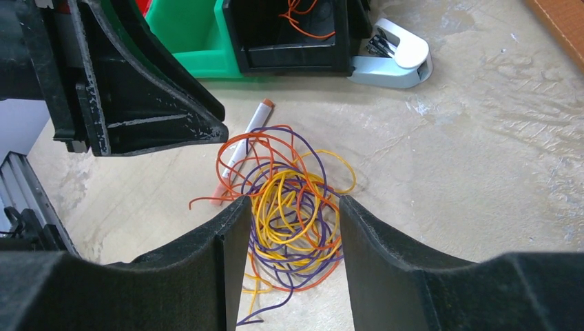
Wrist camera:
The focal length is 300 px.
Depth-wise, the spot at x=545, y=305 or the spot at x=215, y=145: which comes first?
spot at x=545, y=305
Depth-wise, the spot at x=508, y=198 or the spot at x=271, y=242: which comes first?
spot at x=508, y=198
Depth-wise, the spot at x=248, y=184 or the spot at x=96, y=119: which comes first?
spot at x=96, y=119
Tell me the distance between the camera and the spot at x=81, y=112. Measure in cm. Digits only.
17.4
